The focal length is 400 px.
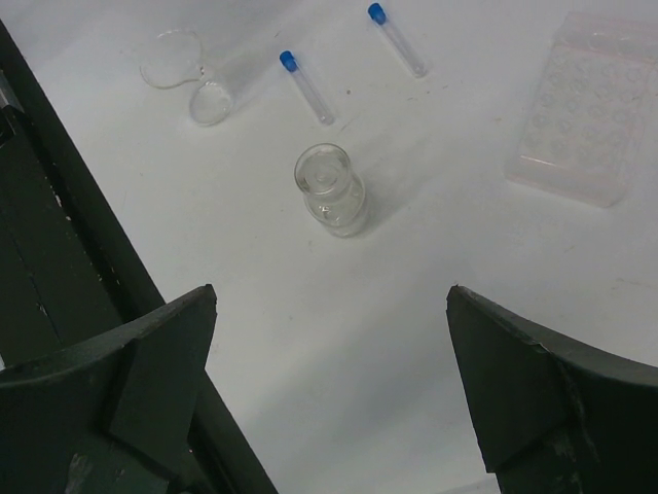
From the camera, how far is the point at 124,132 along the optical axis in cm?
41.6

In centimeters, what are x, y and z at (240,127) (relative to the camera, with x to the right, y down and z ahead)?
(-9.0, -11.8, 38.7)

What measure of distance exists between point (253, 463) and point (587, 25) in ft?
1.50

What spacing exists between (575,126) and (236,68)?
1.032 feet

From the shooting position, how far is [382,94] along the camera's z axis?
0.36 meters

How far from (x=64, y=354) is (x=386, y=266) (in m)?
0.26

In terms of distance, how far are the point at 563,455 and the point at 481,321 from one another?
0.04 meters

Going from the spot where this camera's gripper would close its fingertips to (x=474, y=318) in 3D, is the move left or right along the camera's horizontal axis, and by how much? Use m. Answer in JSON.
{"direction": "right", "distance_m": 0.043}

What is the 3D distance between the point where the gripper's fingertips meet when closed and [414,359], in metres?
0.18

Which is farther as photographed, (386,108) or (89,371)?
(386,108)

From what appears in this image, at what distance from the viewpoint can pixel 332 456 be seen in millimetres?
303

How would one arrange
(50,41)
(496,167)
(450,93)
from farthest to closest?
(50,41) > (450,93) > (496,167)

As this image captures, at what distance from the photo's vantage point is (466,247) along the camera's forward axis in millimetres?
316

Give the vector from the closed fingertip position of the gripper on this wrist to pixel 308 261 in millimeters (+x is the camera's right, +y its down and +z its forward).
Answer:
(-20, -6, 192)

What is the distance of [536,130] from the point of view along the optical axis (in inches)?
12.81

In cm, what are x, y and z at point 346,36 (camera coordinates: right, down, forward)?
(1.3, -20.5, 38.4)

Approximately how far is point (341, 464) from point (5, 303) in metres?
0.36

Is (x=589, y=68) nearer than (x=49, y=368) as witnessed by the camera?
No

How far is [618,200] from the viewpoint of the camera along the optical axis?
30.0 centimetres

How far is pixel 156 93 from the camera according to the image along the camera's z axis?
0.42 m

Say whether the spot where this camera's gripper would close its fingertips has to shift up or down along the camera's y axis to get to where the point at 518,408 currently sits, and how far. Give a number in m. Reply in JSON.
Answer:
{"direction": "down", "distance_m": 0.020}

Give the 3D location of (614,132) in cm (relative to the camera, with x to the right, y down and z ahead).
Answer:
(22.0, -9.2, 31.2)

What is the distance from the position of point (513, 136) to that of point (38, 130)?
1.634 feet

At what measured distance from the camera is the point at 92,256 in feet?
1.27

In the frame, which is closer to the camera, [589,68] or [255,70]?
[589,68]

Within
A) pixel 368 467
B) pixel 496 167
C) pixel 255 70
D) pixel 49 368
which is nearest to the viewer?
pixel 49 368

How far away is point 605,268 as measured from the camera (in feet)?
0.96
